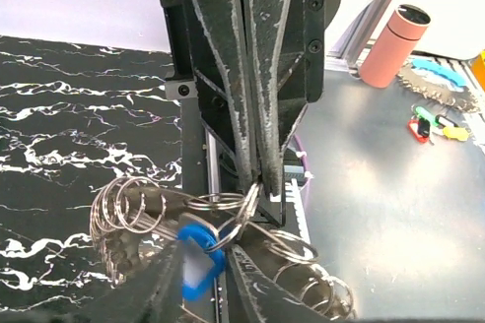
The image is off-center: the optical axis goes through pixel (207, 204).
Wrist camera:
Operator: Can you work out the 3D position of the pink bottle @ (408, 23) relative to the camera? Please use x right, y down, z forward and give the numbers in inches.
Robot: (13.1, -11.8, 24.8)
